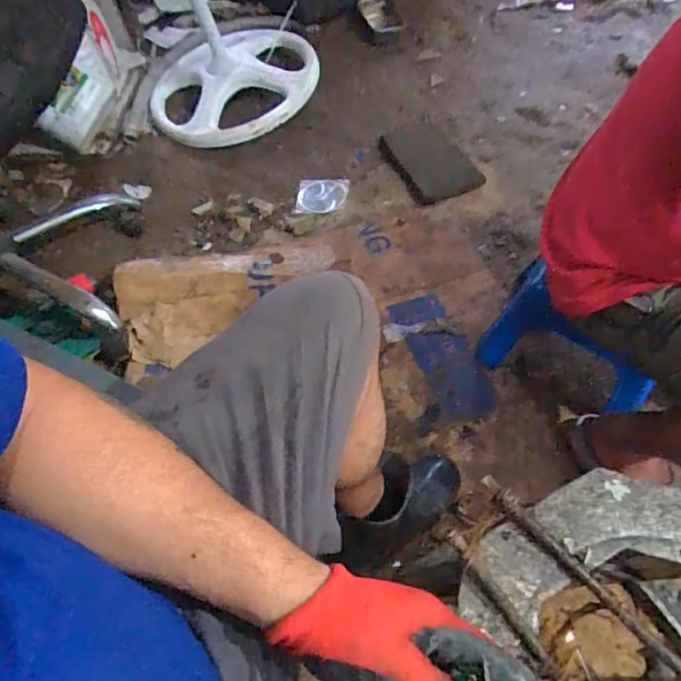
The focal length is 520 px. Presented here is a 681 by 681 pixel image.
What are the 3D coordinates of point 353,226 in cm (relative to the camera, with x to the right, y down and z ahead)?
(3.0, -26.4, 121.0)

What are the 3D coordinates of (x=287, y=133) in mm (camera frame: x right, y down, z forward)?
(-139, -547, 1382)

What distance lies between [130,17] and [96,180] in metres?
0.574

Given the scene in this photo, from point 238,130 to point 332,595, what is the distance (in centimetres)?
125.8

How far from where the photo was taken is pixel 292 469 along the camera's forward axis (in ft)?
1.386

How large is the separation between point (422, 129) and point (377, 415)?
102.5 centimetres

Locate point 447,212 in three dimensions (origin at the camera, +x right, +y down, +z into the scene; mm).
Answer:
(251, -301, 1228)

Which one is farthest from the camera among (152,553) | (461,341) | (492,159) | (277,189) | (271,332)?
(492,159)

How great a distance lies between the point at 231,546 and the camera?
338 mm

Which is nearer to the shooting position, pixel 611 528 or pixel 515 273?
pixel 611 528

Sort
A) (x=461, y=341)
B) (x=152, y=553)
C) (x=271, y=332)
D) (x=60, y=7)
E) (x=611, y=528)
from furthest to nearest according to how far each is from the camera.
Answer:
(x=461, y=341) → (x=60, y=7) → (x=611, y=528) → (x=271, y=332) → (x=152, y=553)

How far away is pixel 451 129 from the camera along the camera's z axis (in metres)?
1.340

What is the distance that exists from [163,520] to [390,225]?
0.998m

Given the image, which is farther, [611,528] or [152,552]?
[611,528]

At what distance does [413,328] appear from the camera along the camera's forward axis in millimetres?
1076

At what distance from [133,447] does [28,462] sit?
0.201ft

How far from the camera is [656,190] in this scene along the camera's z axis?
592 mm

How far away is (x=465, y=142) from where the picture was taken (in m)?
1.346

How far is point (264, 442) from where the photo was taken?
1.383ft

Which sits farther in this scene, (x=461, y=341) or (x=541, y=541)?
(x=461, y=341)

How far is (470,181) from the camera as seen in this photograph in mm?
1331

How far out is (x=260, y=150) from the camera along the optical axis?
1.314m

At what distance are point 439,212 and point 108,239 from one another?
0.796 m
